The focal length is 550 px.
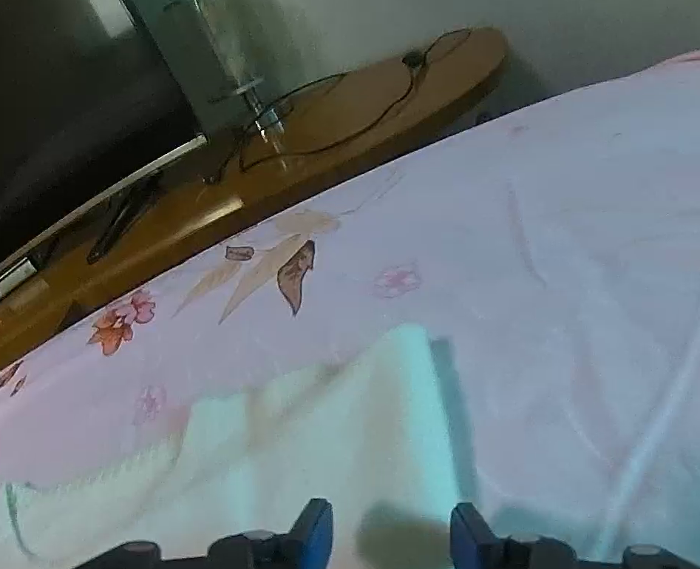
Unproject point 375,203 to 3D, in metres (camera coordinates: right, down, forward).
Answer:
(0.016, -0.054, 0.368)

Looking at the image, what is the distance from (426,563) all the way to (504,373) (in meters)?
0.09

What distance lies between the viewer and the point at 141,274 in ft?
2.36

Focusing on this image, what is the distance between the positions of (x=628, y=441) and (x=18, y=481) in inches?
13.77

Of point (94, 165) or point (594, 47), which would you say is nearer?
point (94, 165)

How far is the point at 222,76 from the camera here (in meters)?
0.88

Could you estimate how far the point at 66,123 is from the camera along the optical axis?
0.74 metres

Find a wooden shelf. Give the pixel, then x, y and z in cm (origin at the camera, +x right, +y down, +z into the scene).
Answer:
(331, 111), at (-3.2, -27.6, 84.4)

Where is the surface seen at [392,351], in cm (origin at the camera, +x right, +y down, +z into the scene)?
(1.8, 2.9, 23.7)

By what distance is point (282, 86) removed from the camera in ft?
3.27

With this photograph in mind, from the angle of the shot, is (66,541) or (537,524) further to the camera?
(66,541)

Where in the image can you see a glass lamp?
[229,44]

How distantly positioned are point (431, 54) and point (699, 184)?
29.08 inches

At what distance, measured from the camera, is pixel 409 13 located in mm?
949

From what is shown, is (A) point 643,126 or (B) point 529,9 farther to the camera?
(B) point 529,9

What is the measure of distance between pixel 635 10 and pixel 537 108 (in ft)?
2.73

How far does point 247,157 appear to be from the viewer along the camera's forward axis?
2.716 ft

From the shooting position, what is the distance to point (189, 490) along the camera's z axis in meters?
0.23

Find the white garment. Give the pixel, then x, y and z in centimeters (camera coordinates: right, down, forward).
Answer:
(331, 429), at (-0.8, 5.9, 21.9)

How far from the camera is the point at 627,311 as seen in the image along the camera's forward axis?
21.5 centimetres
